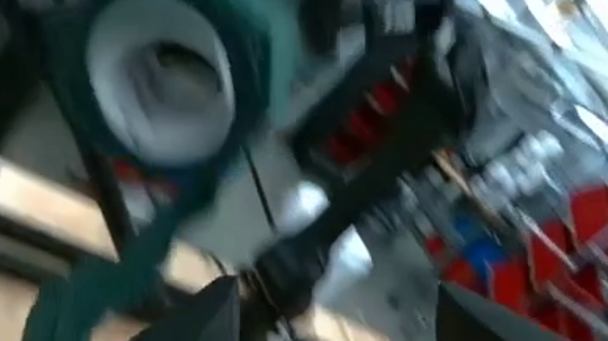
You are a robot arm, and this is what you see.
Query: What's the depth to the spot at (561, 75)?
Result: 461 cm
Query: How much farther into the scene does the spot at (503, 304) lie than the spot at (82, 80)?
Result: 289 cm
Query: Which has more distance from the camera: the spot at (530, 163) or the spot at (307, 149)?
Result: The spot at (307, 149)
